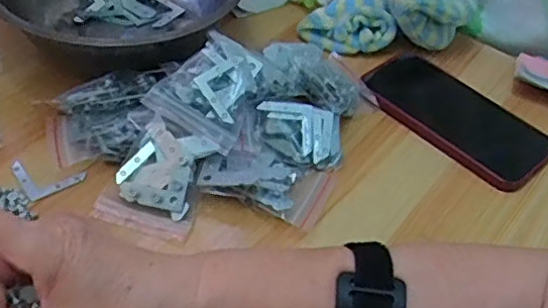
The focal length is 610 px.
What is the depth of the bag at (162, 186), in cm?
43.1
